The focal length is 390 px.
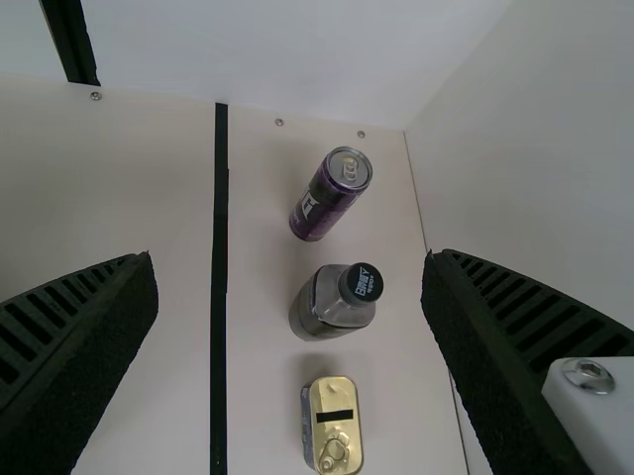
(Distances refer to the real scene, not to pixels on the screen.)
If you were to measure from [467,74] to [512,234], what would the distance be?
0.785 feet

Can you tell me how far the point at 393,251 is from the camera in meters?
0.585

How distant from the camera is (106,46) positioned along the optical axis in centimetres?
47.8

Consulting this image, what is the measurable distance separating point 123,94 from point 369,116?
374 millimetres

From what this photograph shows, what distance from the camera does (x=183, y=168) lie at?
20.71 inches

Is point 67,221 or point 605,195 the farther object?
point 67,221

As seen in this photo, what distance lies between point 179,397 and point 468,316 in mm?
419

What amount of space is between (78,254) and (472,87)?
0.544 meters

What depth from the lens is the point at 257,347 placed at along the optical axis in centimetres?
46.8

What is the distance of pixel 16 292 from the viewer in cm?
41.2

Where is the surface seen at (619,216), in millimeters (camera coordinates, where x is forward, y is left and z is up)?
(346, -271, 19)

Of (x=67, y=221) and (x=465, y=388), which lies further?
(x=67, y=221)

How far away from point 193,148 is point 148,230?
136 mm

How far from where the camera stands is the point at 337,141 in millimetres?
632

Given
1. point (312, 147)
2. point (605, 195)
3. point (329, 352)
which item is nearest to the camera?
point (605, 195)

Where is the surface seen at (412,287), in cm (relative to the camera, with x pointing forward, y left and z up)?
(57.0, -13.9, -7.4)

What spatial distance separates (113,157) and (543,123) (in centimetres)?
51.9

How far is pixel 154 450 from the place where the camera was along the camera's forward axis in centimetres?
39.6

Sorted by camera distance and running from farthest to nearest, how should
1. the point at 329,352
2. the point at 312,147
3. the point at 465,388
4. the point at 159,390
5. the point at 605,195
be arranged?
1. the point at 312,147
2. the point at 329,352
3. the point at 159,390
4. the point at 605,195
5. the point at 465,388

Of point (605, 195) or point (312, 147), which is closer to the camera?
point (605, 195)

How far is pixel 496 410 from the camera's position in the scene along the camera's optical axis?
6.7 centimetres

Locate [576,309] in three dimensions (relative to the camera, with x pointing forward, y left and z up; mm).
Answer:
(74, -50, -14)

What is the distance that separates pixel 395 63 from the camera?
0.547 m
